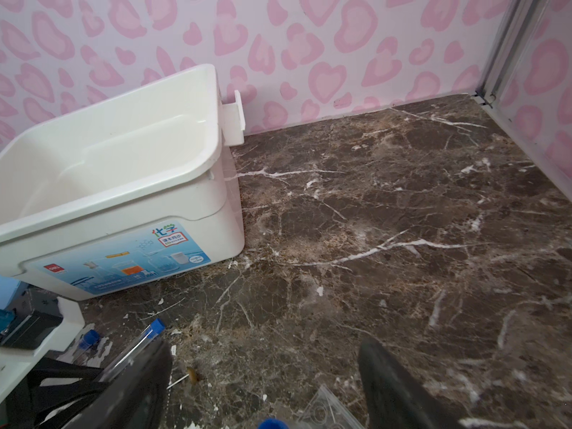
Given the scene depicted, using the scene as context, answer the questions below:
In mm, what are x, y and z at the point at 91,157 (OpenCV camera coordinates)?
(-329, -90, 372)

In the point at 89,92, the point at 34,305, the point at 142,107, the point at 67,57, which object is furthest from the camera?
the point at 89,92

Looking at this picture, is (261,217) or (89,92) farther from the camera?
(89,92)

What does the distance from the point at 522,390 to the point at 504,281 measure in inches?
3.69

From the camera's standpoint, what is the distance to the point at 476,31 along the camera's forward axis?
0.44 m

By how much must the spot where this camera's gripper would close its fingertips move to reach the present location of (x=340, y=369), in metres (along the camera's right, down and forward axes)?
(0.064, 0.093, 0.151)

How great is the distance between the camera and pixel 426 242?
311mm

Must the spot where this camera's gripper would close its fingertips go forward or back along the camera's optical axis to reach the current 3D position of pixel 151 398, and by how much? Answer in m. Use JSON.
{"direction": "back", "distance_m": 0.017}

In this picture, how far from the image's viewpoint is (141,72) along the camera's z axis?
46.1 centimetres

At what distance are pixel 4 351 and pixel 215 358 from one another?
0.18m

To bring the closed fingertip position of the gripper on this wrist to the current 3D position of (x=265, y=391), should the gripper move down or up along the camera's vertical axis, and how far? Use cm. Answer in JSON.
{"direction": "down", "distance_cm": 11.7}

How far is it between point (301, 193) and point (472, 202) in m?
0.22

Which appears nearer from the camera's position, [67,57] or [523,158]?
[523,158]

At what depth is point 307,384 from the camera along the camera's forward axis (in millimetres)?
240

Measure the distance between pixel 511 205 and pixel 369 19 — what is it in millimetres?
340

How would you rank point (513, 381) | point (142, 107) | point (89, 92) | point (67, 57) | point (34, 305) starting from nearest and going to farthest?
point (34, 305), point (513, 381), point (142, 107), point (67, 57), point (89, 92)

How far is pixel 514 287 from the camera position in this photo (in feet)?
0.88

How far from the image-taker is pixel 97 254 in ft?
0.84

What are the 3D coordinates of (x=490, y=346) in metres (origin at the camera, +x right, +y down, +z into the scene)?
(0.187, 0.114, 0.241)

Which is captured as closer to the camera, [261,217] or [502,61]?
[261,217]

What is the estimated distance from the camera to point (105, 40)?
1.381 ft

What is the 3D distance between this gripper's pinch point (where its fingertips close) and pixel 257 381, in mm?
190

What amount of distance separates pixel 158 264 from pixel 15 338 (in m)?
0.15

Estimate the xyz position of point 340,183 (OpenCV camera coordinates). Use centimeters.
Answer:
(8.4, -4.5, 39.2)

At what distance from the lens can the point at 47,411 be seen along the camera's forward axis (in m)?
0.18

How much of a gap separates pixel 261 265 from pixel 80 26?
0.52m

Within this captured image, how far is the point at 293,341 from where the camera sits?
10.43 inches
